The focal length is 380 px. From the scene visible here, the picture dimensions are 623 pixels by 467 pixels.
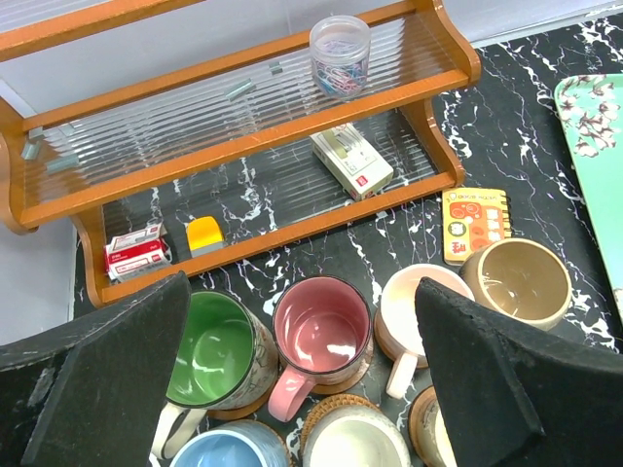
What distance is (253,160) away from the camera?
56.6 cm

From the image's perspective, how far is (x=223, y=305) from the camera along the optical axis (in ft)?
1.257

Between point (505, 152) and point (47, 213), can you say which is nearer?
point (47, 213)

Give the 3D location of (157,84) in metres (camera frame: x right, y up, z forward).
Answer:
(-0.166, 0.171, 0.426)

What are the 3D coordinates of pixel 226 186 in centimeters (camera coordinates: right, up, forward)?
(-11.3, 7.2, 55.2)

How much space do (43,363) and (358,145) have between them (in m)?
0.474

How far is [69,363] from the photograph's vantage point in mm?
75

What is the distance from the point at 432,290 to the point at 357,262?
357 millimetres

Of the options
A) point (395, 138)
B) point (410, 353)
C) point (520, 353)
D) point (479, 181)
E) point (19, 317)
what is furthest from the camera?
point (395, 138)

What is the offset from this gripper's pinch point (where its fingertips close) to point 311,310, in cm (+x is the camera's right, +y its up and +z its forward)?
(0.9, -6.2, 26.5)

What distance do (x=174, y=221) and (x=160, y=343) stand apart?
1.436ft

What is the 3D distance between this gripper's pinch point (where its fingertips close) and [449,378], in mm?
63

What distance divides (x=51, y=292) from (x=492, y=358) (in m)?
0.556

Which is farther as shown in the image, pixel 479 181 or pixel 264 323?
pixel 479 181

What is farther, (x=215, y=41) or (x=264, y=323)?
(x=215, y=41)

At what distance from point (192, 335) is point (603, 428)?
40.4 centimetres

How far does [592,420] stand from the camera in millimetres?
57

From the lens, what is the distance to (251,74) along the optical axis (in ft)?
1.393

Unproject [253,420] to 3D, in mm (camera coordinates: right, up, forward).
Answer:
(-55, -198, 407)

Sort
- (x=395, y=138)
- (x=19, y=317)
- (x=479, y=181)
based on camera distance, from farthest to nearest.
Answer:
(x=395, y=138) → (x=479, y=181) → (x=19, y=317)

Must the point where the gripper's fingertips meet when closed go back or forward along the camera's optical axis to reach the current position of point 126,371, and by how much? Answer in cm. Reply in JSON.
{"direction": "back", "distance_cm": 5.1}

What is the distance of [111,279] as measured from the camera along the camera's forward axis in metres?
0.488

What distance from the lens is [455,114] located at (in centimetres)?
57.1

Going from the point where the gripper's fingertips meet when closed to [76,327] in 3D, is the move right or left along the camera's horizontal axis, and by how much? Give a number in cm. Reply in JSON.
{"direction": "left", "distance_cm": 5.3}

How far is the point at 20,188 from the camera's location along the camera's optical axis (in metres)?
0.376

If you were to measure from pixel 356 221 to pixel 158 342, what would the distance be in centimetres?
40.9

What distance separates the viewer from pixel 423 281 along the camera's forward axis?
0.456ft
